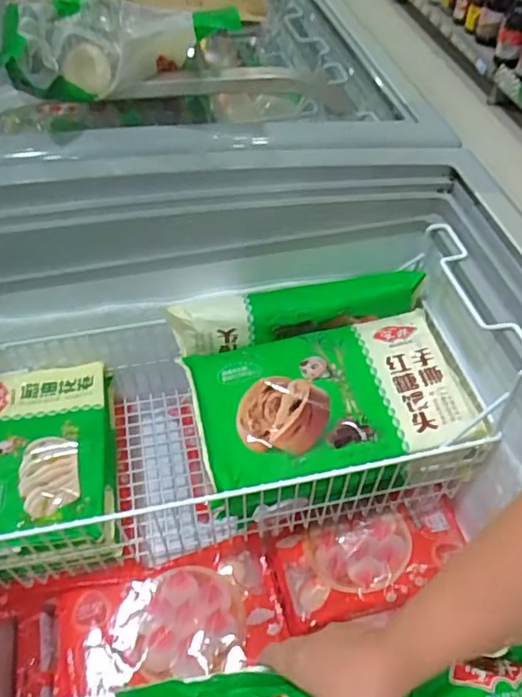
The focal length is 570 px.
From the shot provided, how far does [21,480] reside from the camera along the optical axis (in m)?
0.670

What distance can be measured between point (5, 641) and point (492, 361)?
2.284ft

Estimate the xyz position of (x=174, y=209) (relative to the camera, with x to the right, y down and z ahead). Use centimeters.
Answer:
(-10.1, -16.3, 66.5)

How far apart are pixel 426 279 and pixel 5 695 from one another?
75.1 cm

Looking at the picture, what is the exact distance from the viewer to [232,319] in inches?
28.56

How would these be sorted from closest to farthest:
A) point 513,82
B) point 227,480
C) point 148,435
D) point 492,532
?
point 492,532 → point 227,480 → point 148,435 → point 513,82

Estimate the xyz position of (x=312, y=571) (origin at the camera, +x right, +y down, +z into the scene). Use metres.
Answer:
(0.069, 0.295, 0.746)

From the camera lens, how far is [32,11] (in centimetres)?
60.2

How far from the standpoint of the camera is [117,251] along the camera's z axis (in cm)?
68.7

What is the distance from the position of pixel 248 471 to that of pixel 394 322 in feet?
0.945

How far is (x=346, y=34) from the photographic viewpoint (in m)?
0.994

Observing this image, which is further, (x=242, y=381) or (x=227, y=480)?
(x=242, y=381)

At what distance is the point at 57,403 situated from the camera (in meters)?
0.741

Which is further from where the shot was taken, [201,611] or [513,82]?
[513,82]

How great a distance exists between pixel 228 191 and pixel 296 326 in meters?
0.188

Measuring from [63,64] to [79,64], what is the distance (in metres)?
0.018

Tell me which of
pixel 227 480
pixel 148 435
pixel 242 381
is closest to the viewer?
pixel 227 480

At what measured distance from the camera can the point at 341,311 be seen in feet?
2.443

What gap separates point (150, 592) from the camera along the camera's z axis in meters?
0.715

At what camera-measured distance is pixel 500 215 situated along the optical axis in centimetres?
68.1

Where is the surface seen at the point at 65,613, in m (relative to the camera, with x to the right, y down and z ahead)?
(-0.246, 0.334, 0.703)

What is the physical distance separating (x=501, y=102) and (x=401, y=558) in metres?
2.218

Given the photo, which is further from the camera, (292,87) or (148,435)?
(148,435)
